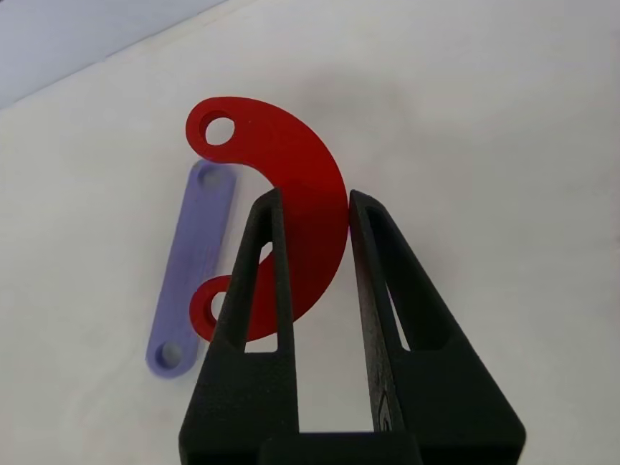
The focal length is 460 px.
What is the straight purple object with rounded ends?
A flat bar with end holes
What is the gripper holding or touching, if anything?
The gripper has its jaws around a flat red curved piece.
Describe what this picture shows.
A black two-fingered gripper is at a red C-shaped piece with a hole at each end, above a pale surface where a straight purple bar lies.
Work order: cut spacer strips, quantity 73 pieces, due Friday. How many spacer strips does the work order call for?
The work order calls for 73 pieces.
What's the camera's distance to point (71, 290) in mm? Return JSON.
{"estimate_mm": 188}
